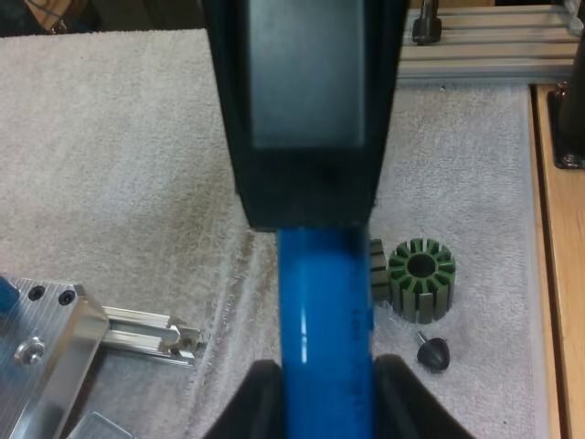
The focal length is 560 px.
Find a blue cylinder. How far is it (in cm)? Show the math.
Pixel: (324, 329)
Edges: (280, 334), (370, 333)
Size in the image = sqrt((370 - 280)^2 + (334 - 333)^2) = 90 px
Real size: about 1.8 cm
Distance = focal length * real size / size in the image = 560 * 1.8 / 90 = 11.2 cm
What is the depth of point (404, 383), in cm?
10.1
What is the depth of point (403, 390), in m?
0.10
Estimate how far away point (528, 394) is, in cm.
32.1
